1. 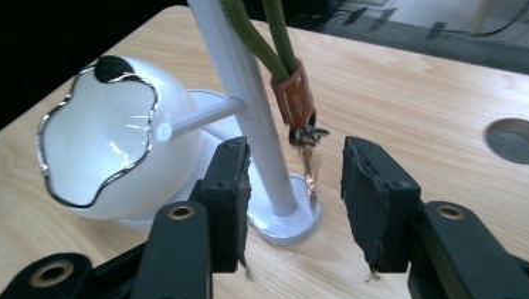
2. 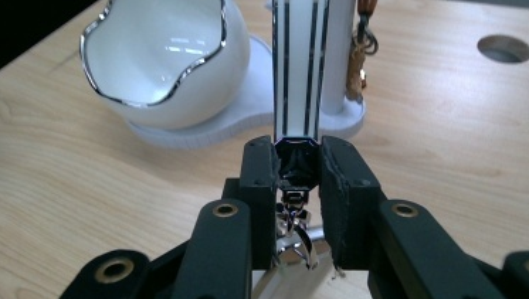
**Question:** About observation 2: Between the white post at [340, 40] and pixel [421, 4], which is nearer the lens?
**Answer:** The white post at [340, 40].

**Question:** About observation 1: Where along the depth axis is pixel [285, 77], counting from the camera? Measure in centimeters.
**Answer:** 15.5 centimeters.

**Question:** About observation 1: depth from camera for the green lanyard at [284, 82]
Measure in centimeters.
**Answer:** 15.6 centimeters.

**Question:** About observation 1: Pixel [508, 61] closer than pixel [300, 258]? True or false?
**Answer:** False.

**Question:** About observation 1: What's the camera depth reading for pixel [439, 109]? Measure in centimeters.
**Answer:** 28.7 centimeters.

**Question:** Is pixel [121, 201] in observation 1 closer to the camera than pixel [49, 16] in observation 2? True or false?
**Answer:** True.

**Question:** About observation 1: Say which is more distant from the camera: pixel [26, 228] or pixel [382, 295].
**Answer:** Pixel [26, 228].

